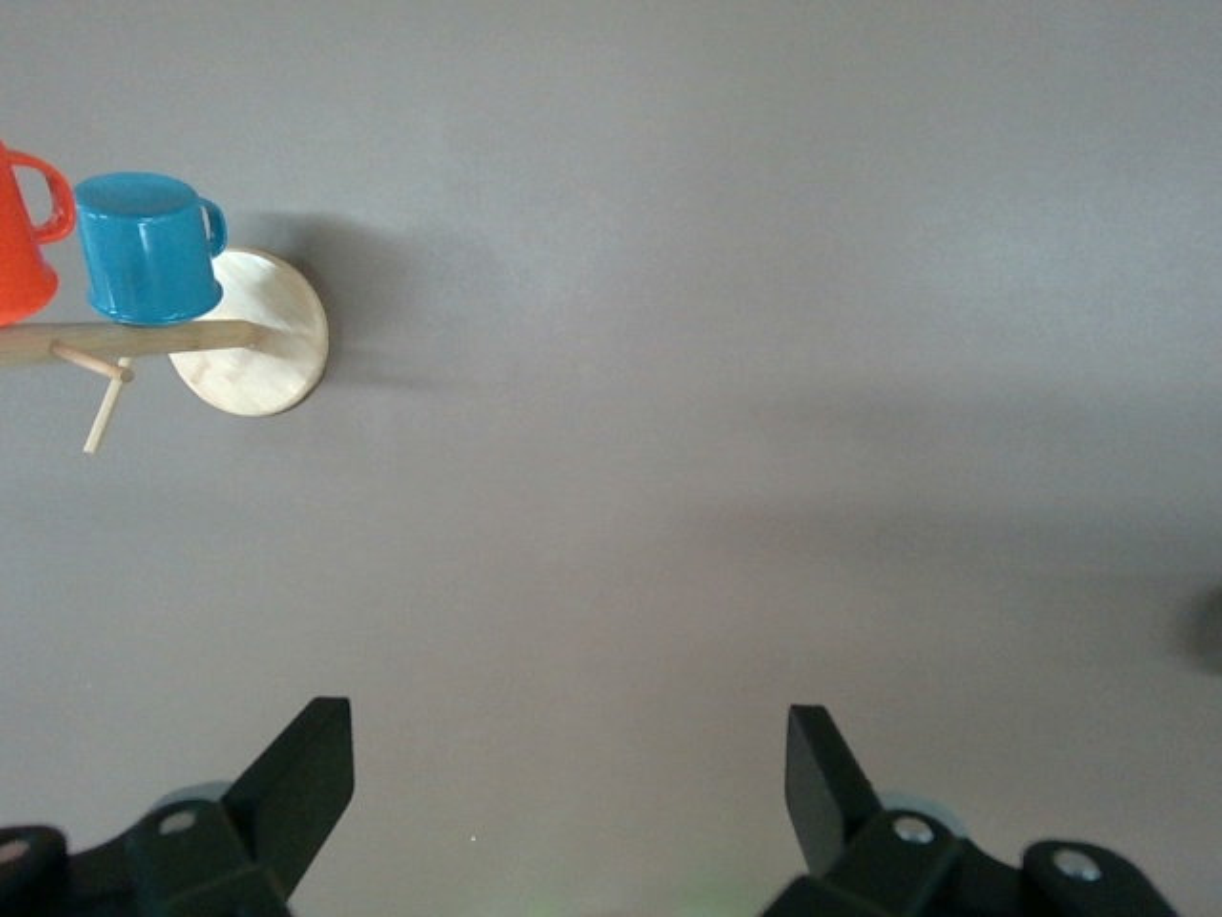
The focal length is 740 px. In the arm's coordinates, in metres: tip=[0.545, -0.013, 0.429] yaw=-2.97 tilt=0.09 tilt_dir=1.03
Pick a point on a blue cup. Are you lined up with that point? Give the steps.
Blue cup: at (155, 237)
Going straight down, the gripper lands at: (636, 459)
Gap right in the picture ~ -0.273 m
Gap up in the picture ~ 0.157 m
Picture right, in the arm's axes = (cos(yaw), sin(yaw)) = (cos(-2.97), sin(-2.97)) = (-0.985, -0.171)
Picture up, in the arm's axes = (-sin(yaw), cos(yaw)) = (0.171, -0.985)
Move = gap right * picture right + gap up * picture up = -0.273 * (-0.985, -0.171) + 0.157 * (0.171, -0.985) = (0.296, -0.108) m
Target = tip + move = (0.545, -0.013) + (0.296, -0.108) = (0.841, -0.121) m
Distance to move = sqrt(0.296**2 + (-0.108)**2) = 0.315 m
Lined up (within 0.02 m)? 0.315 >= 0.02, so no
